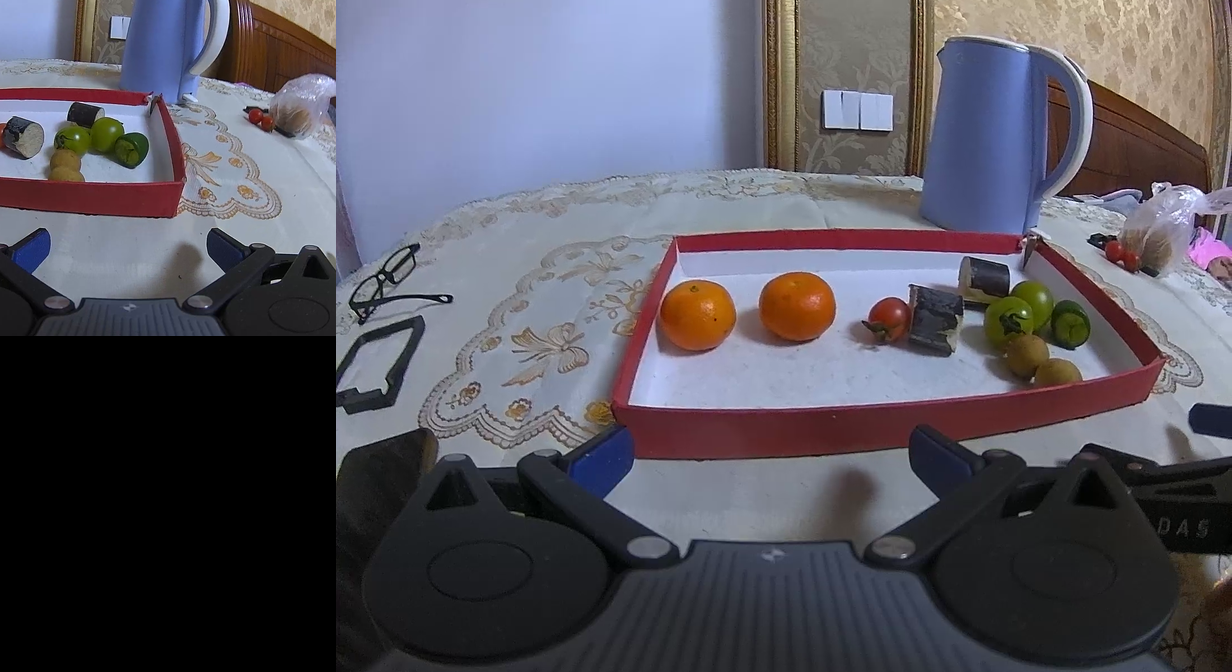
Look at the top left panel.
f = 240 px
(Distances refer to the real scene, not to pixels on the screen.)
The estimated distance from the point at (24, 37) to the point at (89, 303) is 1055 millimetres.
Checking the point at (335, 156) against the shallow red tray at (54, 195), the one with less depth is the shallow red tray at (54, 195).
The z-distance from the camera to the plastic bag at (304, 109) is 359 millimetres.
